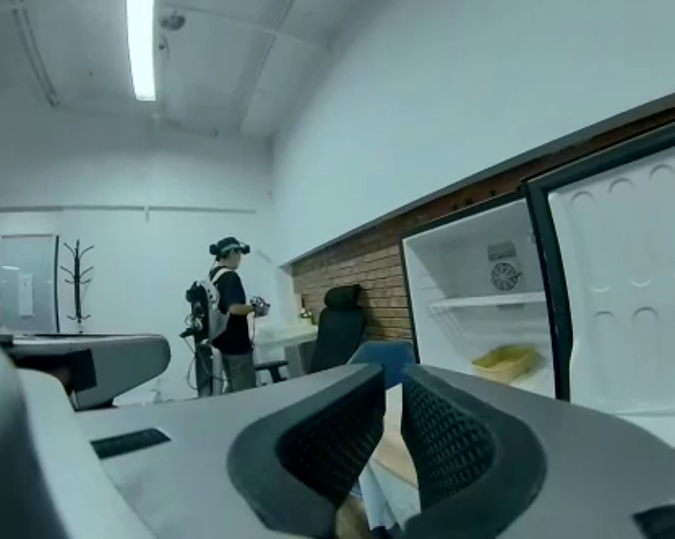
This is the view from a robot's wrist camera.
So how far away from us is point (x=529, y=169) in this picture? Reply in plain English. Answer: About 67.5 centimetres from the camera.
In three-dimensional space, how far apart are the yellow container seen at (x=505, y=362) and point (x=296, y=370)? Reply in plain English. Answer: I get 289.6 centimetres.
